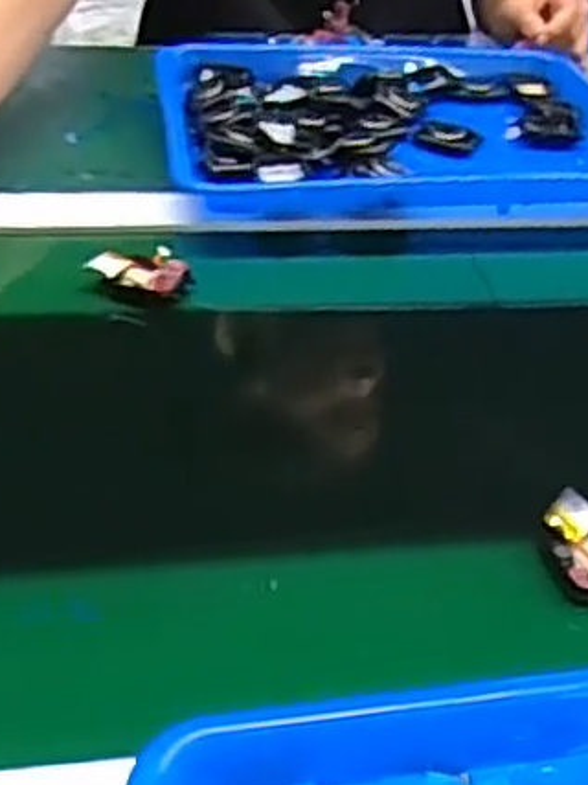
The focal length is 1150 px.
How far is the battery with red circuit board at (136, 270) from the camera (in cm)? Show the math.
Edge pixels: (87, 261), (189, 281)
Actual size ≈ 6.0 cm
Size in pixels = √((189 - 87)² + (281 - 261)²) = 104 px
Distance from the camera = focal length · actual size / size in pixels = 1150 · 6.0 / 104 = 66.3 cm
